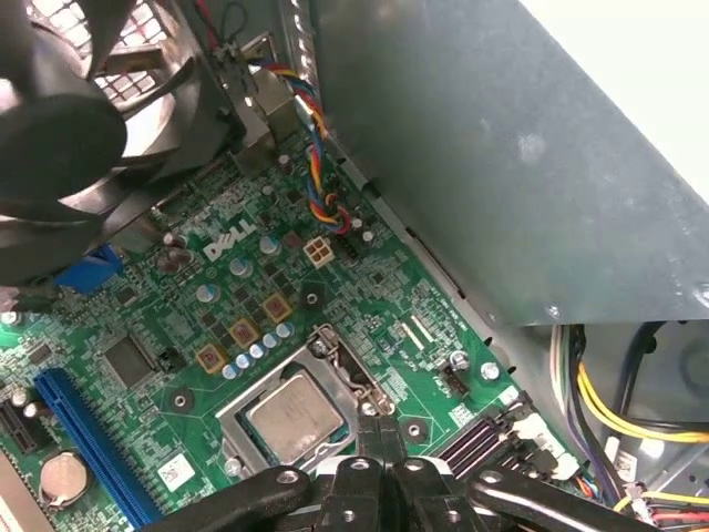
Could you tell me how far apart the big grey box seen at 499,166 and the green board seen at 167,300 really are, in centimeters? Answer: 15.9cm
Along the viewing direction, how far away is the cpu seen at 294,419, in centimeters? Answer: 19.0cm
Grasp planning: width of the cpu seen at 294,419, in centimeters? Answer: 3.2cm
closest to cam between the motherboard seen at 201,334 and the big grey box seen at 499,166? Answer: the big grey box
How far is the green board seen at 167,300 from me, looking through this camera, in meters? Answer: 0.202m
